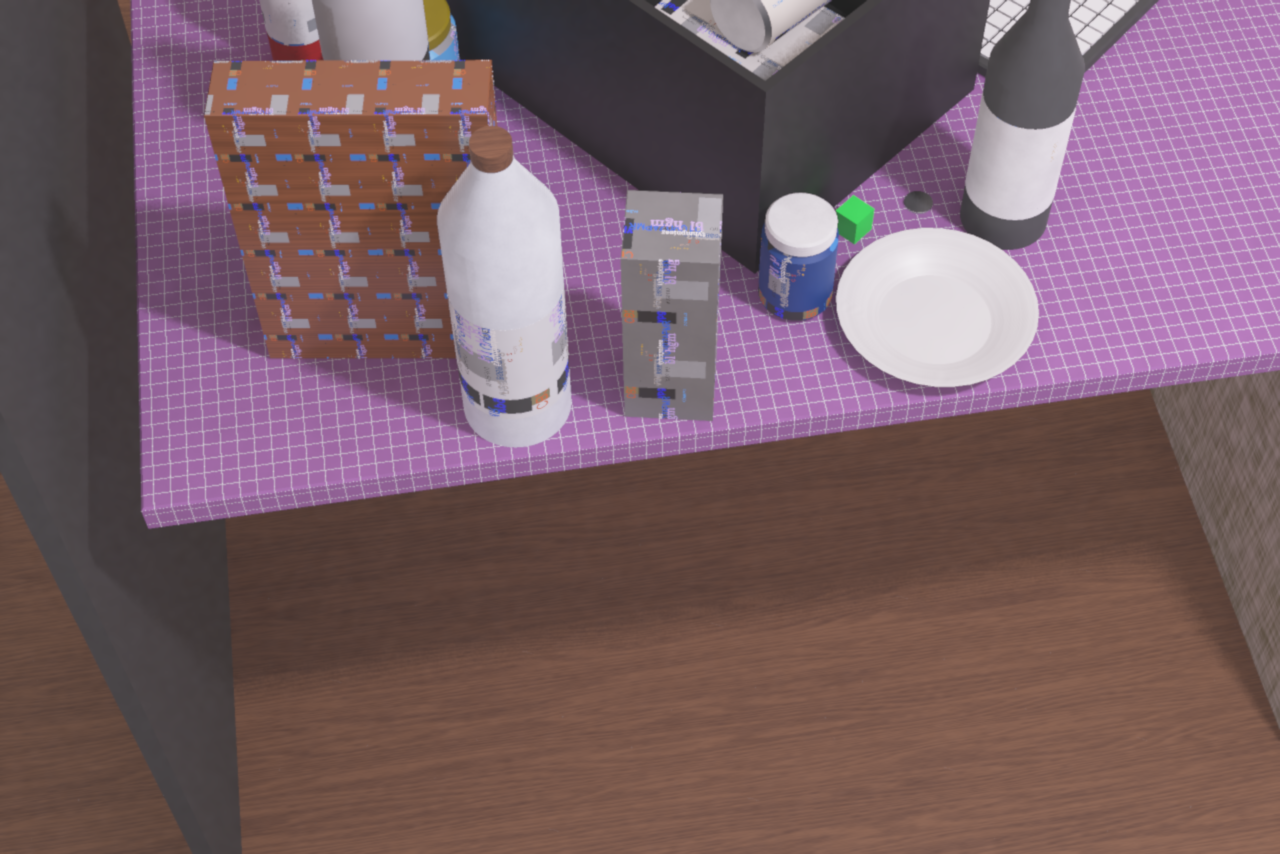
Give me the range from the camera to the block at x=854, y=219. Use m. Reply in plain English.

1.69m.

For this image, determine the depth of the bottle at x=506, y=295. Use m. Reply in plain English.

Depth: 1.43m.

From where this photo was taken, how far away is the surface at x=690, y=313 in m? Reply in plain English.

I'd estimate 1.48m.

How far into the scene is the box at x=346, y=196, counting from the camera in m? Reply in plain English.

I'd say 1.47m.

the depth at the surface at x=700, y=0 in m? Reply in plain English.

About 1.83m.

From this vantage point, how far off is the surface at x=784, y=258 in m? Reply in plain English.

1.59m, roughly.

